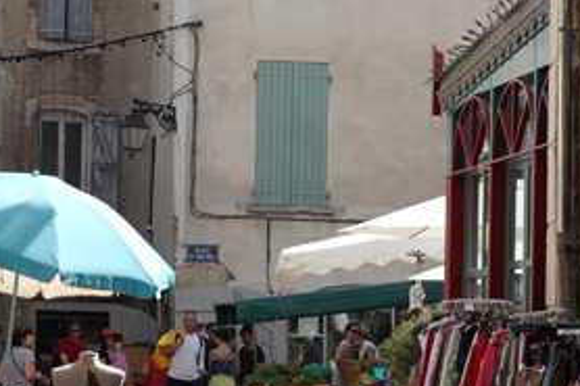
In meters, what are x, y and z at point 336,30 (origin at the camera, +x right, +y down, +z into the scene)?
(0.68, -2.37, 23.54)

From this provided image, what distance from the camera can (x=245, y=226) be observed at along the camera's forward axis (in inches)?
915

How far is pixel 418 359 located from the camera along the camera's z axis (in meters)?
11.8

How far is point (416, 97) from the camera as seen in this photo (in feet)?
78.3

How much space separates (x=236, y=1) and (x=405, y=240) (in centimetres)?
675

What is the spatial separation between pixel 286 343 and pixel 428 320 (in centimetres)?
1071

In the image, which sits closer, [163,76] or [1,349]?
[1,349]

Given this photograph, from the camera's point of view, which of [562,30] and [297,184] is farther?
[297,184]

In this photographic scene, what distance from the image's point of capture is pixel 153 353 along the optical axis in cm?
2147

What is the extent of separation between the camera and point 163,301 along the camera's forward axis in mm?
24439

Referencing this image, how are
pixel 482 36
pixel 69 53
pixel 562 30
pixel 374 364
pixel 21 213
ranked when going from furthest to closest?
1. pixel 69 53
2. pixel 374 364
3. pixel 482 36
4. pixel 562 30
5. pixel 21 213

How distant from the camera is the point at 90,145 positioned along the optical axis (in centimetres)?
2718

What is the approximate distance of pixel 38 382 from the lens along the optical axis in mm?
18506

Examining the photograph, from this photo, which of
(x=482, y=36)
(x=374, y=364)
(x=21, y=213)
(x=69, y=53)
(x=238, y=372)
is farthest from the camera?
(x=69, y=53)

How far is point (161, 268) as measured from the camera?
29.9 feet

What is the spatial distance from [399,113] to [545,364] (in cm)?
1536

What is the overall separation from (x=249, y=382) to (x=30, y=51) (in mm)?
11707

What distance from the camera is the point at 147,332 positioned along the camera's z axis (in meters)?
25.3

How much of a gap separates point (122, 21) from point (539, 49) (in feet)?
53.7

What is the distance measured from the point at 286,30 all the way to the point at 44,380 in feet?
21.9

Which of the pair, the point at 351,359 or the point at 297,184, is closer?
the point at 351,359

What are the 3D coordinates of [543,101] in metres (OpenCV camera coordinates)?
(1.84, -0.67, 11.72)

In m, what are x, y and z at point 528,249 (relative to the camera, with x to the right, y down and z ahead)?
(1.79, 0.42, 12.03)
